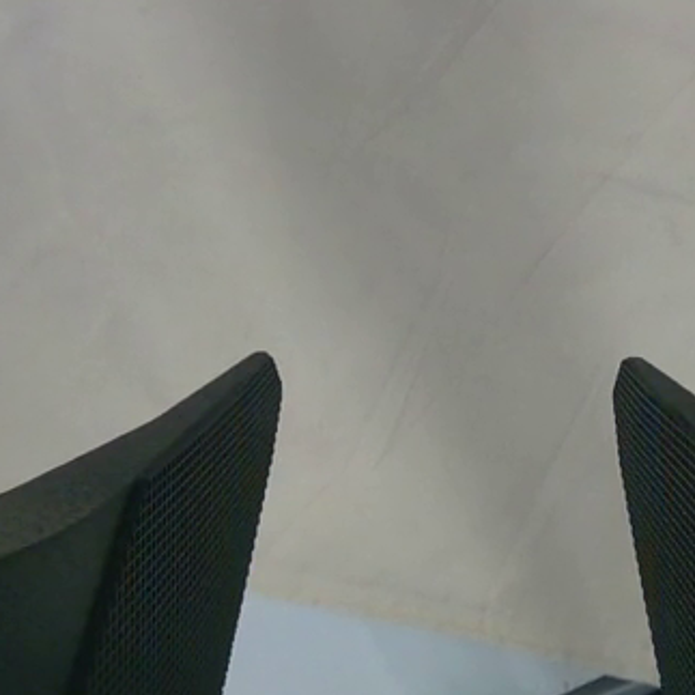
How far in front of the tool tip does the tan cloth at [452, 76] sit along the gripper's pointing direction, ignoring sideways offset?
17.2 cm

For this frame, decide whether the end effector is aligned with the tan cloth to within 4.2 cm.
no

